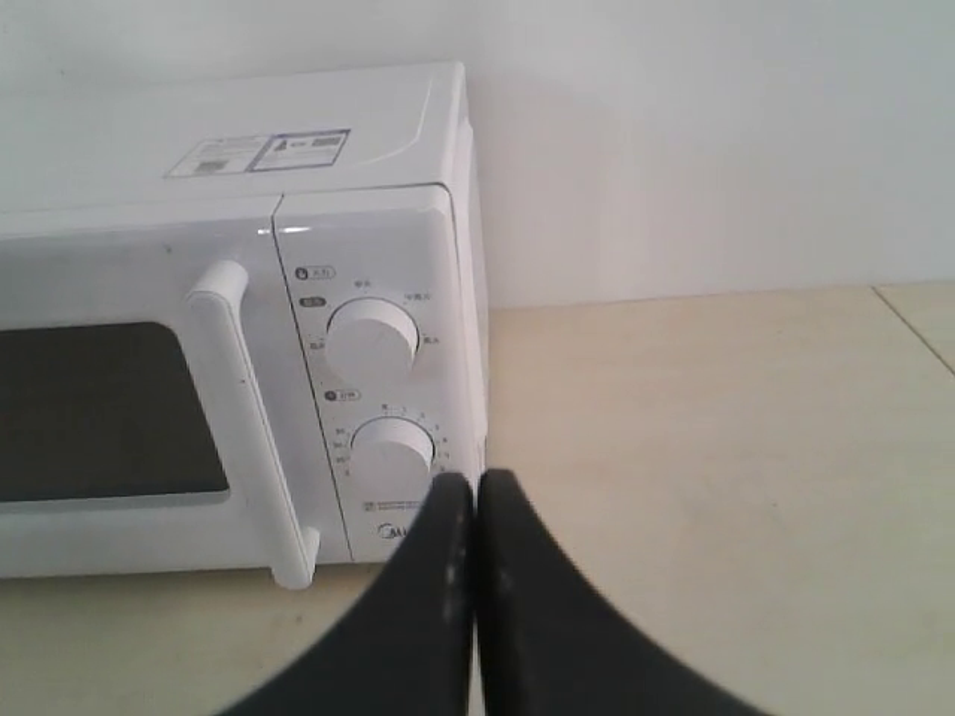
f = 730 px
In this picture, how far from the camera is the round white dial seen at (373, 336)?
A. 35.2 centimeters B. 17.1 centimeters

A.

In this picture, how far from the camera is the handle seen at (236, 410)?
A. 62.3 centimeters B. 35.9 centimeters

B.

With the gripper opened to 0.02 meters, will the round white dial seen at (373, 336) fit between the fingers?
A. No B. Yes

A.

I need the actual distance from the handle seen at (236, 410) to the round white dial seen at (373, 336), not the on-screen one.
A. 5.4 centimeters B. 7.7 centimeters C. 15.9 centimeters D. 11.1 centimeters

B.

